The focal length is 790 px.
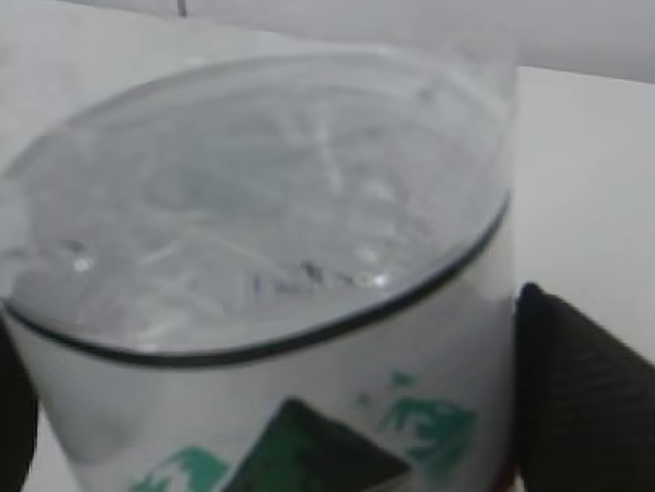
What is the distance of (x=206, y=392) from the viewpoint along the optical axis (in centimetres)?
8.1

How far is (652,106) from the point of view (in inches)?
13.37

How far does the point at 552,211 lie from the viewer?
0.29m

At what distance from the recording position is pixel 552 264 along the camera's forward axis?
0.27m

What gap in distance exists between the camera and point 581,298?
10.05 inches

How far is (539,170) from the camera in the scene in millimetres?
313

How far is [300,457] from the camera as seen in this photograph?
8.5 centimetres

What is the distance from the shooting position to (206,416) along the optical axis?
0.08 m

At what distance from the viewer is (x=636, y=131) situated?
0.33m

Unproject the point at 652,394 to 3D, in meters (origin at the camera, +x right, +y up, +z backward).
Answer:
(0.034, -0.015, -0.088)
